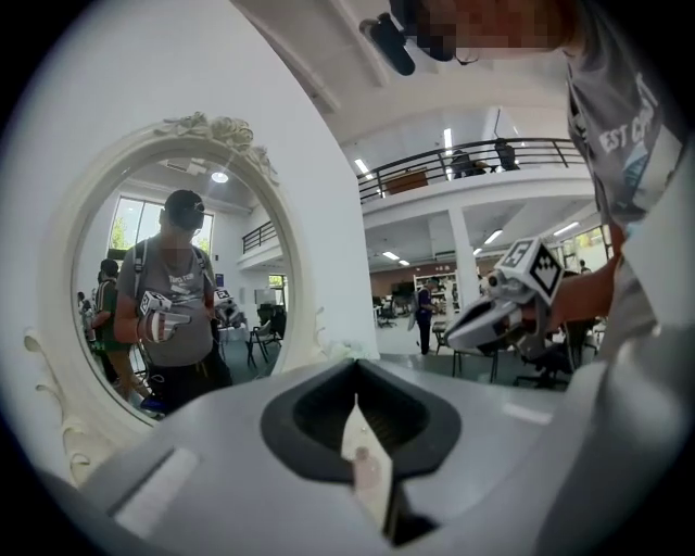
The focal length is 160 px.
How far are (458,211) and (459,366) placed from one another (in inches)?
93.75

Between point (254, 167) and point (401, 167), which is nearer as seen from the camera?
point (254, 167)

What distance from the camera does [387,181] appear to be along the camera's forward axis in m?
3.122

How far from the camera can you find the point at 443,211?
246.0cm

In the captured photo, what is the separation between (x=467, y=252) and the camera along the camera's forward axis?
2.217m

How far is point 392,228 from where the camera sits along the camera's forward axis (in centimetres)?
336.8

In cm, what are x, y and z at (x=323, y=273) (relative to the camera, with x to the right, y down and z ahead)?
(-8.7, -2.1, 53.8)

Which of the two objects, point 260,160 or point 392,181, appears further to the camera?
point 392,181

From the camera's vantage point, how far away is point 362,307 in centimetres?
85.0

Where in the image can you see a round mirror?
[164, 315]

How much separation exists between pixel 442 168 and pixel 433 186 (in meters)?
0.566

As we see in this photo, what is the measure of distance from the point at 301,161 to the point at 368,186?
3.442 meters

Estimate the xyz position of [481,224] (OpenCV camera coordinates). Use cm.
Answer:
(309.0, -129.1, 311.2)

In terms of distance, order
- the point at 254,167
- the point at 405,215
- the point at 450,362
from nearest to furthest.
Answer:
the point at 254,167, the point at 450,362, the point at 405,215

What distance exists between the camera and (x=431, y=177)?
2.659 metres

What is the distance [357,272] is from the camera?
868 millimetres

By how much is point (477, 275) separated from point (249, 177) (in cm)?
287.4

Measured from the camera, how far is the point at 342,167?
901mm
